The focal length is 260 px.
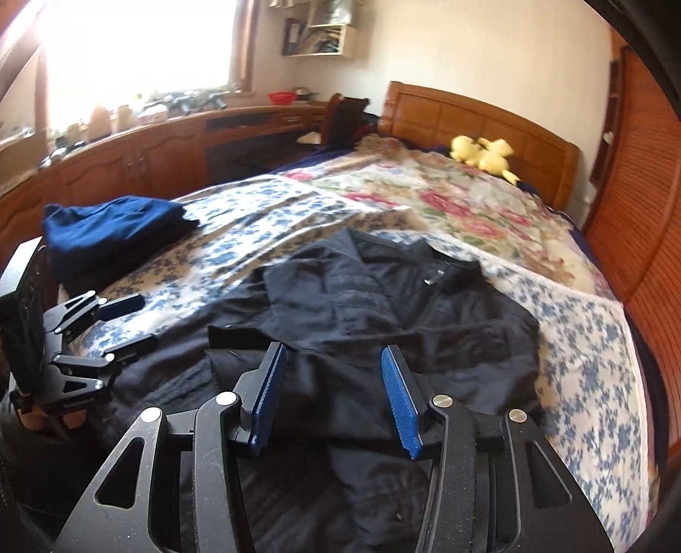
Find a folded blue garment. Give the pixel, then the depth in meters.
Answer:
(110, 226), 0.382 meters

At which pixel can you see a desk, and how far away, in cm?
(170, 139), 88.9 cm

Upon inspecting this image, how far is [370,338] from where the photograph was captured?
351mm

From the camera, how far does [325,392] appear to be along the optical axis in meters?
0.262

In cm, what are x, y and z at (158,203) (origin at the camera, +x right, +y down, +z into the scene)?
(-39.4, -17.9, 47.8)

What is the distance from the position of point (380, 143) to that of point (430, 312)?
53.06 inches

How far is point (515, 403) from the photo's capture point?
246 mm

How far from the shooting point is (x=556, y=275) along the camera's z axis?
1.952 feet

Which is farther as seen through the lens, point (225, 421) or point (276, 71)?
point (276, 71)

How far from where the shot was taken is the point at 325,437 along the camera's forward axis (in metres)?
0.228

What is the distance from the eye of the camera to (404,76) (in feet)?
4.753

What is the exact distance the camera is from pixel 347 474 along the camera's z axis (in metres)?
0.196

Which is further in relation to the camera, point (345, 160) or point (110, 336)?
point (345, 160)

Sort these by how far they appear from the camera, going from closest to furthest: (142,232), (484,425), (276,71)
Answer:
1. (484,425)
2. (142,232)
3. (276,71)

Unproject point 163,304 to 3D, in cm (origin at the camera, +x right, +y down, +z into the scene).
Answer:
(-28.2, 3.7, 36.9)

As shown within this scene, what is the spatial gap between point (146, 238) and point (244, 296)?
0.274 meters

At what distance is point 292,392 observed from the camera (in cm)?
24.9

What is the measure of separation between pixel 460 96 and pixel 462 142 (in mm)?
420

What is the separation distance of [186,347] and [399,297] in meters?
0.352
